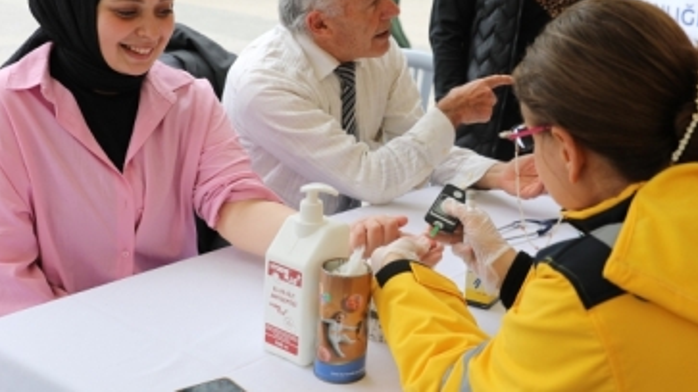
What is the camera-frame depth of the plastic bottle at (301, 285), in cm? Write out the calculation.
Opposite edges: (331, 186), (272, 354)
True span across the line of sight ~ 25.1 cm
Span in the image = sqrt((331 - 272)**2 + (354 - 186)**2) = 178 px
Focal length ~ 1030 px
Distance = focal length * true span / span in the image = 1030 * 25.1 / 178 = 145.2 cm
